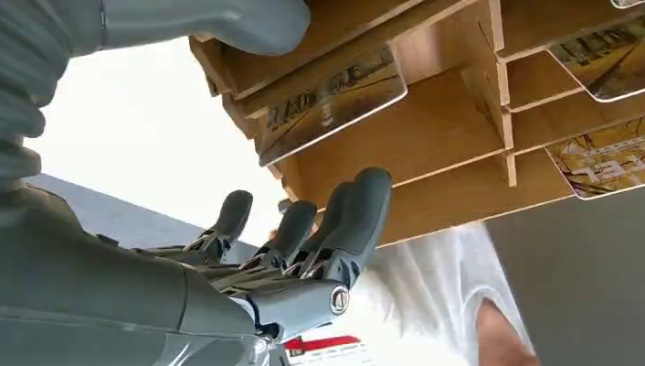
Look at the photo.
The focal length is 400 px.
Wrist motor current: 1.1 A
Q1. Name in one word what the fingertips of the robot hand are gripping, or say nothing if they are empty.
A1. Nothing

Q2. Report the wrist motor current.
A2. 1.1 A

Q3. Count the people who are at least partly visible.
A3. There is one person partly visible.

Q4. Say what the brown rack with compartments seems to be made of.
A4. It seems to be made of wood.

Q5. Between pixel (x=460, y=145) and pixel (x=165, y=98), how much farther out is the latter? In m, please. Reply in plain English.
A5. Approximately 0.112 m.

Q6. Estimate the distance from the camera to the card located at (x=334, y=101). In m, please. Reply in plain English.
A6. Close to 0.133 m.

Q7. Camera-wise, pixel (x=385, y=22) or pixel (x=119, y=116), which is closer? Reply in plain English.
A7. The nearer one is pixel (x=385, y=22).

